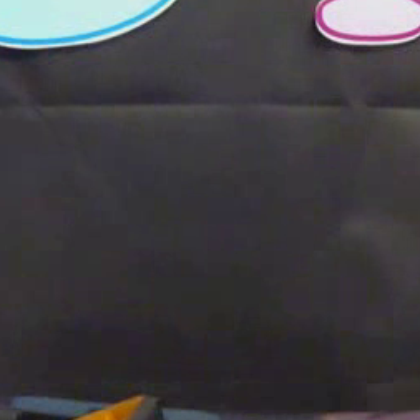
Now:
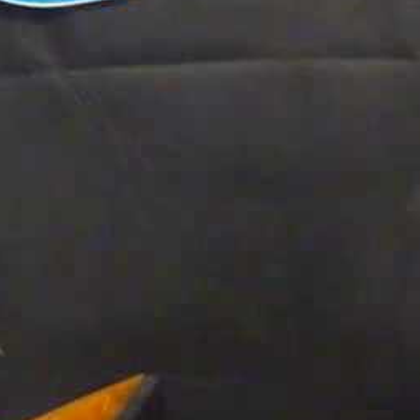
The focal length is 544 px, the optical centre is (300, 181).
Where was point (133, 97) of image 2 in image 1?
[97, 132]
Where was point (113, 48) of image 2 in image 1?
[81, 89]
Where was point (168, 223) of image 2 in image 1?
[124, 245]
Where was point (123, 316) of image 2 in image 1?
[81, 328]
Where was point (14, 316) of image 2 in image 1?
out of view
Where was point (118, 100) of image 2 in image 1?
[83, 135]
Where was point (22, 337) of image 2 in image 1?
out of view
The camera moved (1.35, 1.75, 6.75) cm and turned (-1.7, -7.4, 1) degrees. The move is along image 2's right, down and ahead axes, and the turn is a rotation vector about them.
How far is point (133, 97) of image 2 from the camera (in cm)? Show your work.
In image 1: (97, 132)
Lens distortion: too large to triangulate
Depth ≈ 45.1 cm
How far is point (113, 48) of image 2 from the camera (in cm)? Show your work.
In image 1: (81, 89)
Lens distortion: too large to triangulate
Depth ≈ 43.4 cm
